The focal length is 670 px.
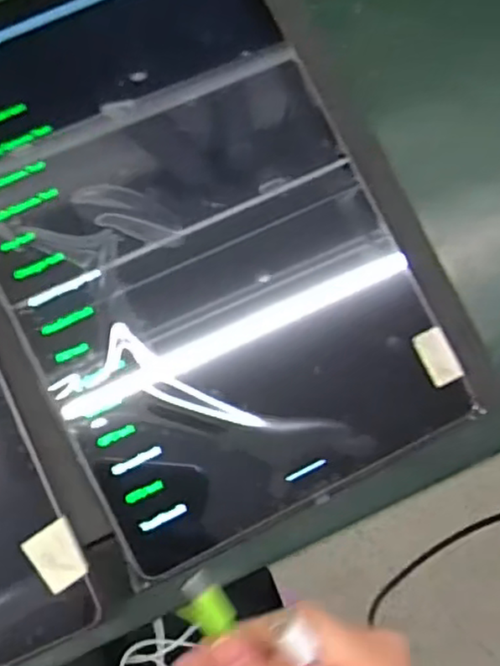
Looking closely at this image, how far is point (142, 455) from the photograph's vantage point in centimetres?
27.7

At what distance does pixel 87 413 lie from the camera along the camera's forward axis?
0.275 meters

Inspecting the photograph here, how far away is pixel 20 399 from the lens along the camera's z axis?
0.269 meters

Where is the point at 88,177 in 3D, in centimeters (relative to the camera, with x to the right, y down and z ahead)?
(-7.1, -6.6, 29.8)

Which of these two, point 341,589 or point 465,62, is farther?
point 341,589

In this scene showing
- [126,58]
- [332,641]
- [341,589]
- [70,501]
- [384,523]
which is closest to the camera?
[332,641]

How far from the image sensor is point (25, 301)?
28.0 centimetres

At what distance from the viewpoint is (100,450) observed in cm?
27.3

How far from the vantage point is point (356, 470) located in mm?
296

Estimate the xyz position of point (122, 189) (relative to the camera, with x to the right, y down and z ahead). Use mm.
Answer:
(-57, -61, 300)

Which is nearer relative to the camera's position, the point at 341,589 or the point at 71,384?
the point at 71,384

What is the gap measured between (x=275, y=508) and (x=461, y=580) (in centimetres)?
93.1

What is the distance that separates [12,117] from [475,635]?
110.4 cm

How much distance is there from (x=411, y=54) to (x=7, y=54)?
0.688ft

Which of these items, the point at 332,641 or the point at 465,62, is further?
the point at 465,62

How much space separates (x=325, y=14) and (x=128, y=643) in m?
0.382

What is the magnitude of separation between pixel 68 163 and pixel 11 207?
32 millimetres

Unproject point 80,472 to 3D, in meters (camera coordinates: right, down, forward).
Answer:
(-0.071, 0.058, 0.269)

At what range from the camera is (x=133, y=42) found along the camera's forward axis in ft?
1.038

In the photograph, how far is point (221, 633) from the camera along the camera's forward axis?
251 millimetres

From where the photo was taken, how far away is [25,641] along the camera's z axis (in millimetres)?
247

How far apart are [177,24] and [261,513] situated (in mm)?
222

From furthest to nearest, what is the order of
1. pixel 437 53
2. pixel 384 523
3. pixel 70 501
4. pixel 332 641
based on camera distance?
pixel 384 523, pixel 437 53, pixel 70 501, pixel 332 641
